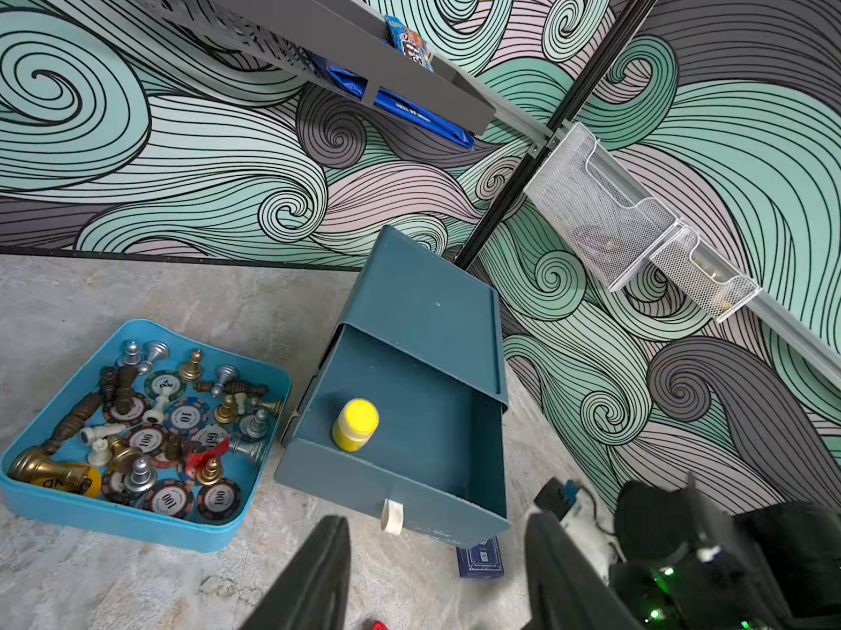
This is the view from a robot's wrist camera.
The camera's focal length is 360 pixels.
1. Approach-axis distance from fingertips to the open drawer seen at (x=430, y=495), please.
About 12.6 centimetres
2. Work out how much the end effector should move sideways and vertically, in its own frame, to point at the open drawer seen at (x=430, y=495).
0.5 centimetres left, then 13.9 centimetres down
